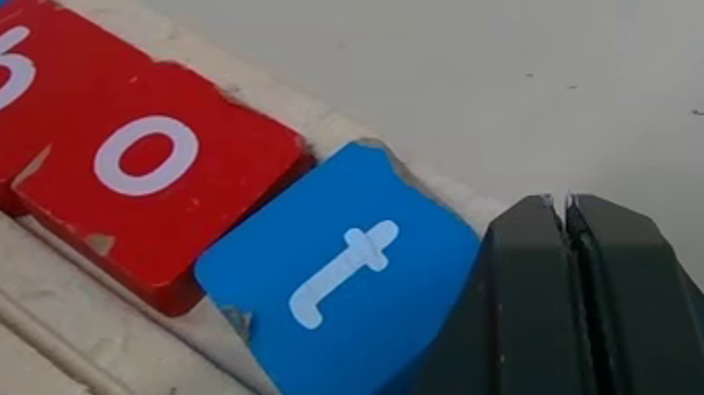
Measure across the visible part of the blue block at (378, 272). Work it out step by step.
True size ~ 2.8 cm
Edges: (258, 361), (456, 216)
Size in pixels = sqrt((456 - 258)**2 + (361 - 216)**2) = 245 px
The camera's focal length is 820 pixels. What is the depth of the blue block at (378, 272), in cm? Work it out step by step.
Depth = focal length * true size / size in pixels = 820 * 2.8 / 245 = 9.4 cm
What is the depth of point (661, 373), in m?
0.064
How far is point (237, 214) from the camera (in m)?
0.103
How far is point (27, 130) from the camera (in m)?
0.109
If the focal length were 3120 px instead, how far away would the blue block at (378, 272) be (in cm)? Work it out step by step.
Depth = focal length * true size / size in pixels = 3120 * 2.8 / 245 = 35.7 cm
